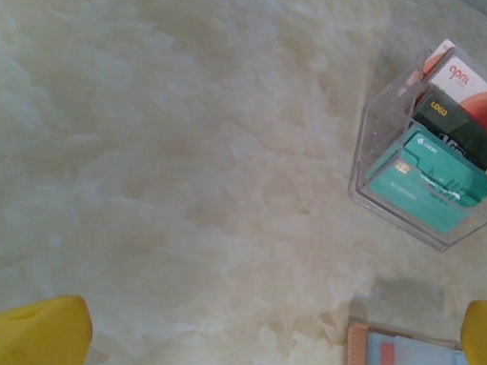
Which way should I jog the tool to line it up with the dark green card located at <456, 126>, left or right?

Right

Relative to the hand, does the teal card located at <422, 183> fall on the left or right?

Right

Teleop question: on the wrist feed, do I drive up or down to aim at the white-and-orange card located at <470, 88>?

Up

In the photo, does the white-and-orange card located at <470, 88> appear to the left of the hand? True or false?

False

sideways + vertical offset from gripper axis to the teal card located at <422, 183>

11.1 cm right, then 5.3 cm down

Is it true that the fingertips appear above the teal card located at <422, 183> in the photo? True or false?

False

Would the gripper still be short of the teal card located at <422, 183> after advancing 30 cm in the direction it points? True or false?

False

